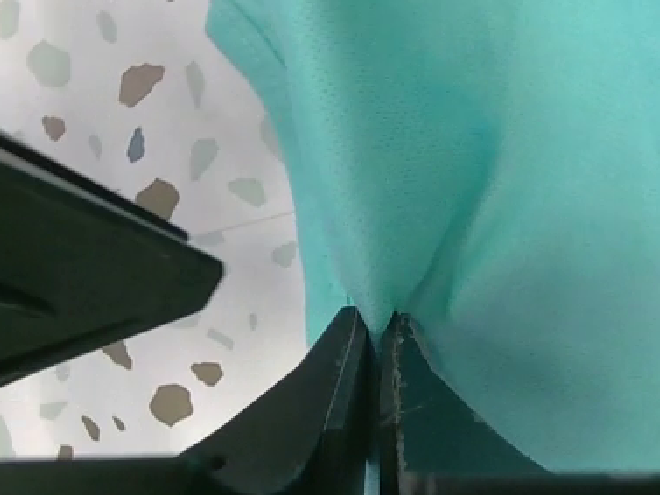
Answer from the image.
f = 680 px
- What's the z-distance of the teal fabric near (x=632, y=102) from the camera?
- Looks like 15.2 cm.
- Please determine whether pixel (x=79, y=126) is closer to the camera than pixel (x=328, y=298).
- No
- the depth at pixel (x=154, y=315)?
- 15.3 cm, roughly.
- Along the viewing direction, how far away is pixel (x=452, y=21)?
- It's about 16.6 cm away.
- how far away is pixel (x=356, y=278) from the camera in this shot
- Roughly 15.1 cm from the viewpoint.
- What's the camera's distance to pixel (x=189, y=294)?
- Roughly 15.5 cm.
